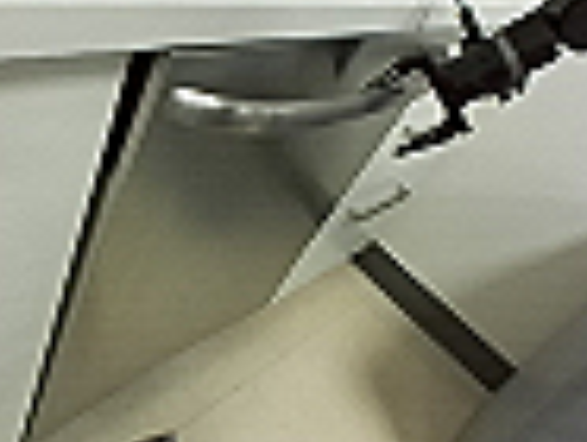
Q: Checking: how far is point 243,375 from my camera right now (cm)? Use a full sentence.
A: The distance from the camera to point 243,375 is 129.1 centimeters.
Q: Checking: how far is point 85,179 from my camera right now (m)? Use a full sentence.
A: The range from the camera to point 85,179 is 0.511 meters.
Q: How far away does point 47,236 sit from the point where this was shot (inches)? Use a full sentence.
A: The camera sees point 47,236 at a depth of 21.0 inches.
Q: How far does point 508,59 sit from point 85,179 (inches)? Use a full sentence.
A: Going straight from point 85,179 to point 508,59 covers 18.8 inches.
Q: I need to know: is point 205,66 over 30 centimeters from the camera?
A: Yes.
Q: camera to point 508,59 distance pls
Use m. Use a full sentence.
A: From the lens, point 508,59 is about 0.662 meters away.
